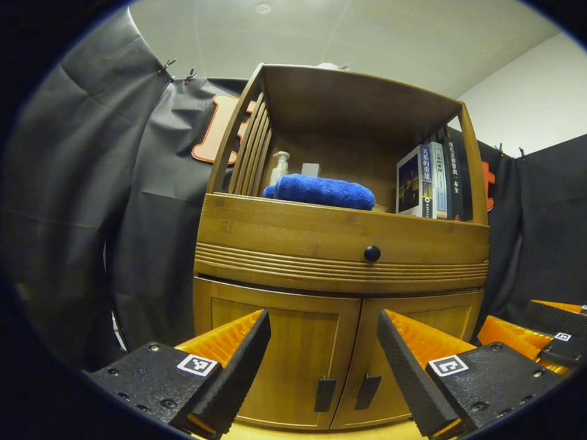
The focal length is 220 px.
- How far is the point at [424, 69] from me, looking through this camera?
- About 117.4 cm from the camera.
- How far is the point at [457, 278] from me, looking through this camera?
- About 28.9 cm from the camera.
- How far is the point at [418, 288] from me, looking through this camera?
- About 29.2 cm from the camera.
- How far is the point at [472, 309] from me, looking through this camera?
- About 28.1 cm from the camera.
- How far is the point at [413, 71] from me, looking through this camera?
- About 123.1 cm from the camera.
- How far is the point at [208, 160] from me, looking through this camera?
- About 70.4 cm from the camera.
